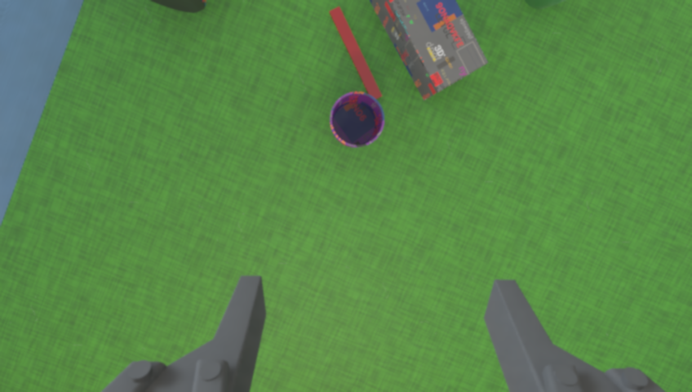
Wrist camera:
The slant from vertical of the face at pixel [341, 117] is 90 deg.
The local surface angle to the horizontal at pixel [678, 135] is 0 deg.
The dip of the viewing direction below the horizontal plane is 84 deg.
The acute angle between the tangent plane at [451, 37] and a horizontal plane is 0 deg.
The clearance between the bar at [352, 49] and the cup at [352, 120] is 0.6 cm.
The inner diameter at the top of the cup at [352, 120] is 4.2 cm.
